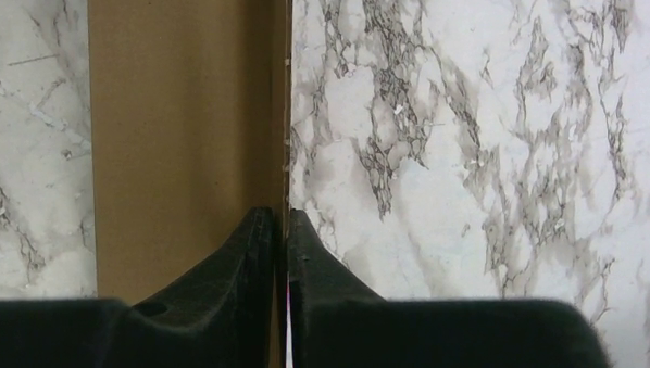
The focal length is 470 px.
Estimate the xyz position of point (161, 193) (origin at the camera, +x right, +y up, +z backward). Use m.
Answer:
(-0.057, -0.003, -0.160)

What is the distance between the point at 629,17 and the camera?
1.449 feet

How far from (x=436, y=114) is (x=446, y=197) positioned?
0.238 feet

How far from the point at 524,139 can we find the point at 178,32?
36.2cm

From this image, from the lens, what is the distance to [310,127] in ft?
1.196

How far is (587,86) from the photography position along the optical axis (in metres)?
0.441

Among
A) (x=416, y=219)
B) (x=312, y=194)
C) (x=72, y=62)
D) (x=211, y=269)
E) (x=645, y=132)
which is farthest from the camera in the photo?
(x=645, y=132)

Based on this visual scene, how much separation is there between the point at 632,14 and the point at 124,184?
47.8 centimetres

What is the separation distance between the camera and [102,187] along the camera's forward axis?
16.3 cm

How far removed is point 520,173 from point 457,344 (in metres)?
0.437

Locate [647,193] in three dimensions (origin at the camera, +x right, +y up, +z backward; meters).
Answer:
(0.324, -0.009, -0.492)

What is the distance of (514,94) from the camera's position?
41.8 centimetres

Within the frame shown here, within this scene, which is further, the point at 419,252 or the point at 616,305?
the point at 616,305

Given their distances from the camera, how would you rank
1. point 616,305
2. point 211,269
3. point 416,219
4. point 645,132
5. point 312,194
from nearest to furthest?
point 211,269 < point 312,194 < point 416,219 < point 645,132 < point 616,305

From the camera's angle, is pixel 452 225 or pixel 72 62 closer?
pixel 72 62

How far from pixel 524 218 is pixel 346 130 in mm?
197

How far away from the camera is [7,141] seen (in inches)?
11.80

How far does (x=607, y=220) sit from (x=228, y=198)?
0.449 meters

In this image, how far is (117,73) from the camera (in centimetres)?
15.5

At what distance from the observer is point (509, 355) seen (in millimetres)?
32

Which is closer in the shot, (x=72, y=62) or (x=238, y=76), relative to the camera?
(x=238, y=76)

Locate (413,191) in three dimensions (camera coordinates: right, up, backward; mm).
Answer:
(74, -6, -405)

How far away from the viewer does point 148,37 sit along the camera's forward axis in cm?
15.0
